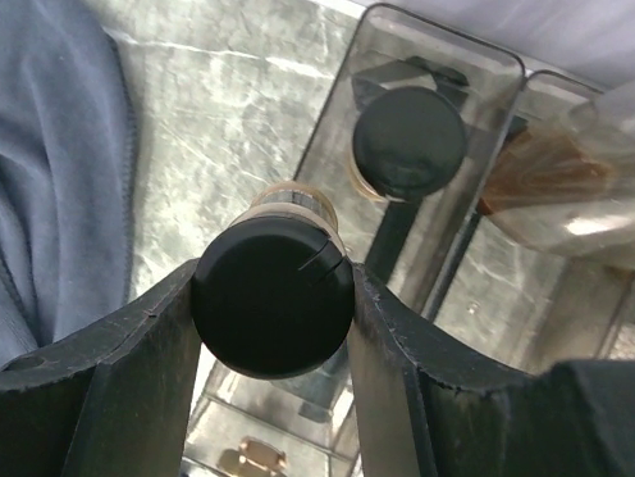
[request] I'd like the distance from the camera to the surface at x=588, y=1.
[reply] 24.7 cm
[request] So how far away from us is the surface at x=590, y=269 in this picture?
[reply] 27.3 cm
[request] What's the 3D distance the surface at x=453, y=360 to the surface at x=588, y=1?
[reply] 24.3 cm
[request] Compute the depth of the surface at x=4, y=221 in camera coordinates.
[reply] 27.6 cm
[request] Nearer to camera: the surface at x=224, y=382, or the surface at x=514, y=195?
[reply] The surface at x=514, y=195
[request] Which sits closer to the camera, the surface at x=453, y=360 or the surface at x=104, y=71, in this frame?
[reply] The surface at x=453, y=360
